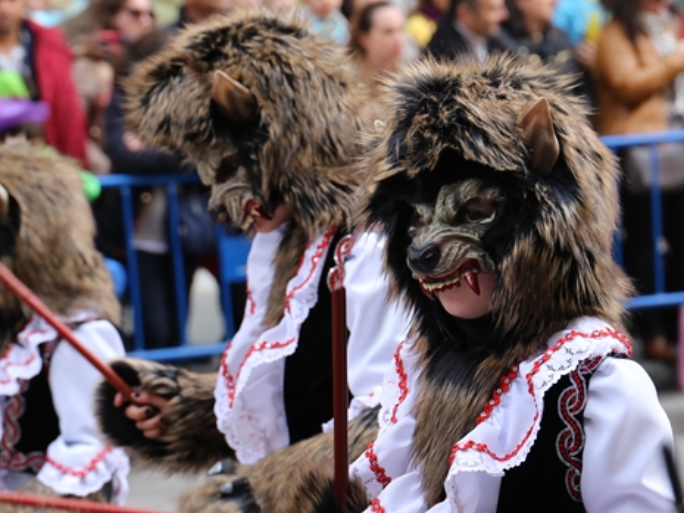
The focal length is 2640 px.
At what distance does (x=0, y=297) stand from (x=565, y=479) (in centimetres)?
297

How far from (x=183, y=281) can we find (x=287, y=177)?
22.5 feet

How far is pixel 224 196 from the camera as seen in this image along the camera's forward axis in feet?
17.7

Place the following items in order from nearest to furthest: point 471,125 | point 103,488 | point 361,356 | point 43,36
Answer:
point 471,125 < point 361,356 < point 103,488 < point 43,36

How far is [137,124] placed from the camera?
5716 millimetres

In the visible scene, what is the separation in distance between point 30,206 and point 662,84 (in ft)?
22.5

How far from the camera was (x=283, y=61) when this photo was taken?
17.8ft

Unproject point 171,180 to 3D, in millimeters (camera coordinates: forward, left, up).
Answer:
(11979, 771, 345)

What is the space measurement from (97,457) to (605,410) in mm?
2665

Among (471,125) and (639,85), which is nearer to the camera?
(471,125)

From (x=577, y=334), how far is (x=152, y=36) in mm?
8336

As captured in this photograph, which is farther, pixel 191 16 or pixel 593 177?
pixel 191 16

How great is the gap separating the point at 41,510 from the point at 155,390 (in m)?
0.48

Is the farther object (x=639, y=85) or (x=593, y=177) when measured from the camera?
(x=639, y=85)

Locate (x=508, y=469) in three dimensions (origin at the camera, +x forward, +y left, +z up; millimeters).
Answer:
(3871, -244, -313)

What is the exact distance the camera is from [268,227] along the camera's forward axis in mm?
5481

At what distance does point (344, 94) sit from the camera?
5.54 m

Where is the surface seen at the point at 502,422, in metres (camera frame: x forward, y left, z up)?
(3.87, -0.23, -0.24)

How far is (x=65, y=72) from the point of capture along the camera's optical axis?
472 inches

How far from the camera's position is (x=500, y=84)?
161 inches

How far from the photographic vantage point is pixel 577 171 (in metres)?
3.93

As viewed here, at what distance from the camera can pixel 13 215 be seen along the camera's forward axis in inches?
263

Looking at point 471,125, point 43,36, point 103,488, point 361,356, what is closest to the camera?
point 471,125
